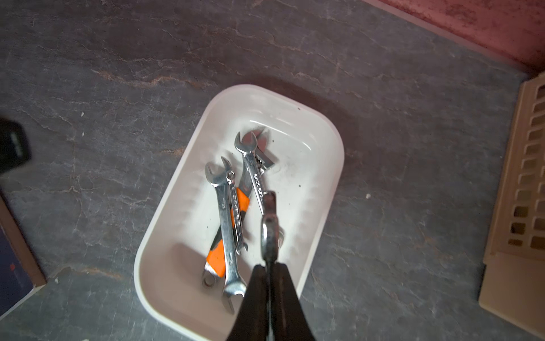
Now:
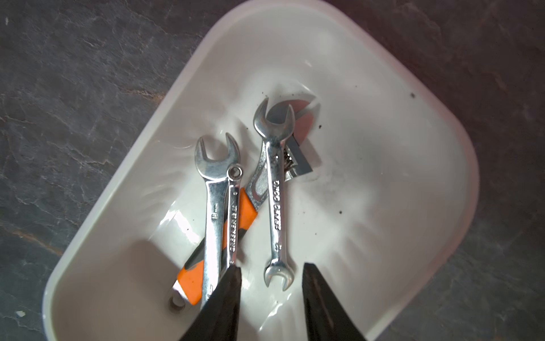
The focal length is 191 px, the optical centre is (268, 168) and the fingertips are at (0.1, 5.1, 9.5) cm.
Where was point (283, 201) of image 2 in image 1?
[262, 187]
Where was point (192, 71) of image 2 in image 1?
[198, 131]
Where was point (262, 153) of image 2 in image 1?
[244, 163]
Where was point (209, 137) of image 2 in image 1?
[211, 163]
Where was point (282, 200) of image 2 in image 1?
[262, 185]
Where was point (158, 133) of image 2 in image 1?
[183, 168]
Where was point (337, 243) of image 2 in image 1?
[303, 204]
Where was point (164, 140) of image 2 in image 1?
[187, 171]
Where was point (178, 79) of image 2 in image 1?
[192, 137]
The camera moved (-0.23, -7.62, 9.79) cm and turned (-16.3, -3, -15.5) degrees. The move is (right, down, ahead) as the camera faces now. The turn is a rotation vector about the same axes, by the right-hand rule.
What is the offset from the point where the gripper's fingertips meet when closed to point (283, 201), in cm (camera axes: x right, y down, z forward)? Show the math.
Match in image 1: (262, 187)
Lens distortion: small
Corrected for the turn = (262, 187) rotated by (16.3, 3, 15.5) degrees = (274, 132)
Disparity in y = 132 - 201 = -69 px
Pixels from centre = 132 - 168 = -36 px
Depth = (focal length * move down - pixels from centre * move ahead) / disparity = (191 * (-7.62) - (-36) * 9.79) / (-69) = (-1455.42 - (-352.44)) / (-69) = -1102.98 / (-69) = 16.0 cm
Right of the camera ≈ 1.2 cm
Down from the camera ≈ 2.6 cm
From the fingertips = (right, down, depth) - fingertips = (1.2, 2.6, 16.0) - (0.1, 5.1, 9.5) = (1.1, -2.5, 6.5) cm
If I closed now, would that point be between the fingertips? no
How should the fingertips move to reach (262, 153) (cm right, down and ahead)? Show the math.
Match in image 1: (244, 163)
Lens distortion: small
Corrected for the turn = (244, 163) rotated by (16.3, 3, 15.5) degrees = (263, 102)
Disparity in y = 102 - 153 = -51 px
Pixels from centre = 102 - 168 = -66 px
Depth = (focal length * move down - pixels from centre * move ahead) / disparity = (191 * (-7.62) - (-66) * 9.79) / (-51) = (-1455.42 - (-646.14)) / (-51) = -809.28 / (-51) = 15.9 cm
Right of the camera ≈ -0.5 cm
Down from the camera ≈ -1.1 cm
From the fingertips = (right, down, depth) - fingertips = (-0.5, -1.1, 15.9) - (0.1, 5.1, 9.5) = (-0.6, -6.2, 6.4) cm
If I closed now, would that point be between the fingertips? no
